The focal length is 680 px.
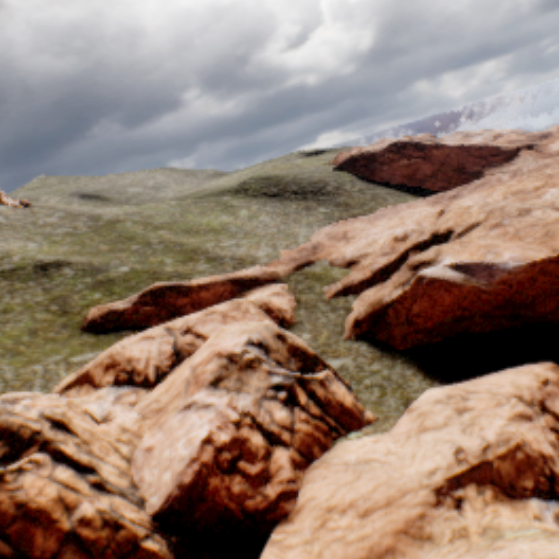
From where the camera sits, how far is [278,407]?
1508 inches

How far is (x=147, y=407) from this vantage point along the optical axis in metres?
42.9

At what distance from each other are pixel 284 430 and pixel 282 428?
160 mm

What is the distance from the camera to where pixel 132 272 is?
67801 millimetres

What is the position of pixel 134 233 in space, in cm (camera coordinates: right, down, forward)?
(-1690, -569, 7909)

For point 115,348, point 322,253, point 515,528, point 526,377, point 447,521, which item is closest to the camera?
point 515,528

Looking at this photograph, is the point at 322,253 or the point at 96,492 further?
the point at 322,253

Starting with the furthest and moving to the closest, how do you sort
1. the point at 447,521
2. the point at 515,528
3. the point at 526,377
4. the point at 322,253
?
the point at 322,253 → the point at 526,377 → the point at 447,521 → the point at 515,528

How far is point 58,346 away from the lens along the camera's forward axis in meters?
55.3

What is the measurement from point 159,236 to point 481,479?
52.0 m

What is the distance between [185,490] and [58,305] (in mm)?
32948

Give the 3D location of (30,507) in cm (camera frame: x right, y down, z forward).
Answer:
(-1065, 933, 3145)

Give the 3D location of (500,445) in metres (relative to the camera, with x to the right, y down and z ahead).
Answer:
(10.46, 7.49, 34.47)

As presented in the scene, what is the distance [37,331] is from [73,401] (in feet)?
66.3

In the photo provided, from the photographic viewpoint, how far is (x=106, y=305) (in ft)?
197

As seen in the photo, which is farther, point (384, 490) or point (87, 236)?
point (87, 236)

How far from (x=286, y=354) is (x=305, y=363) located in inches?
53.9

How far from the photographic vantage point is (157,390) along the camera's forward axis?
148 ft

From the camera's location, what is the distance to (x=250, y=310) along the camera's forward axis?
54.8m

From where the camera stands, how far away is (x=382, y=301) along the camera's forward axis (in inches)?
2077

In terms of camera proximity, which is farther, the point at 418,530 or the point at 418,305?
the point at 418,305

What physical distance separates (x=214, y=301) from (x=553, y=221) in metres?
29.4

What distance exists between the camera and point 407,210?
76.1m
